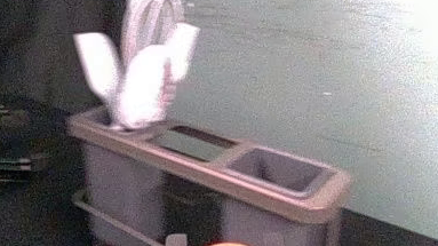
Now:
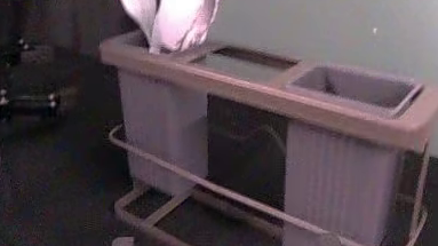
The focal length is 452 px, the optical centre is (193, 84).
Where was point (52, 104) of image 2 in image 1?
[25, 168]
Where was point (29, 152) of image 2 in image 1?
[0, 209]
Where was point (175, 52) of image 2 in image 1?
[134, 130]
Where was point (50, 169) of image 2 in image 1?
[20, 227]
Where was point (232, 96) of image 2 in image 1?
[179, 173]
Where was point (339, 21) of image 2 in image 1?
[294, 84]
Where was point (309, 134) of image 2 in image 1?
[241, 207]
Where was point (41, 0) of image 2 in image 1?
[17, 56]
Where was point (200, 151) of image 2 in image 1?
[156, 214]
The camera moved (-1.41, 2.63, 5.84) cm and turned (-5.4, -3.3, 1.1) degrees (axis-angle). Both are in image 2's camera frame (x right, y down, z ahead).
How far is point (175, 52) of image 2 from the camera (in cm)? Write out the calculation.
In image 1: (134, 130)
Lens distortion: small
Corrected for the turn = (134, 130) rotated by (5.4, 3.3, -1.1) degrees = (161, 88)
Parallax in y = 88 − 52 = 36 px
Pixels from centre = 88 − 84 = 4 px
Depth = (focal length × move down − pixels from centre × move ahead) / parallax = (452 × 2.63 − 4 × 5.84) / 36 = (1188.76 − 23.36) / 36 = 1165.4 / 36 = 32.4 cm
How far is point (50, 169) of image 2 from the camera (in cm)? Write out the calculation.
In image 1: (20, 227)
Lens distortion: small
Corrected for the turn = (20, 227) rotated by (5.4, 3.3, -1.1) degrees = (55, 182)
Parallax in y = 182 − 169 = 13 px
Pixels from centre = 182 − 84 = 98 px
Depth = (focal length × move down − pixels from centre × move ahead) / parallax = (452 × 2.63 − 98 × 5.84) / 13 = (1188.76 − 572.32) / 13 = 616.44 / 13 = 47.4 cm
